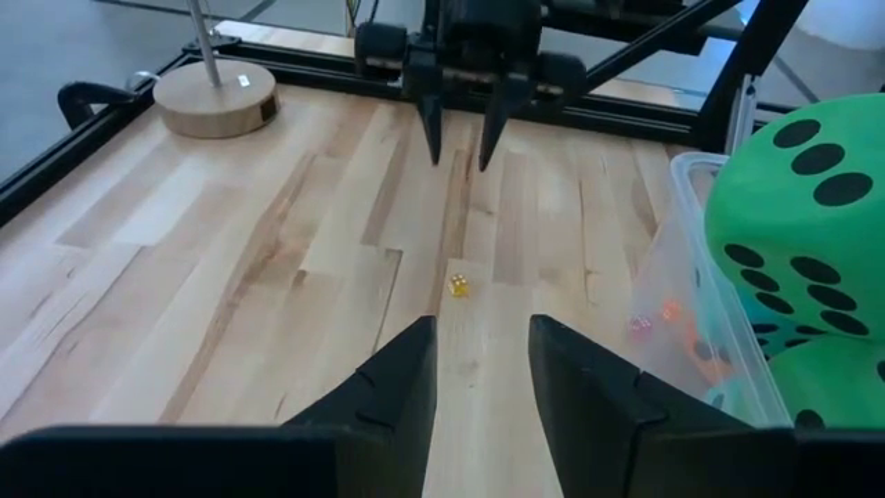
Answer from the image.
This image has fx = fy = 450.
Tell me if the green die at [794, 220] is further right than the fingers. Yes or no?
yes
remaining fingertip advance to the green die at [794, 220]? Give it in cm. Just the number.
7.0
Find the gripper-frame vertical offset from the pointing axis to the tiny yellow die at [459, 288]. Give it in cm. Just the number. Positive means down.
11.3
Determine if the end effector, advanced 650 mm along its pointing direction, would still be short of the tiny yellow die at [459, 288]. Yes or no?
no
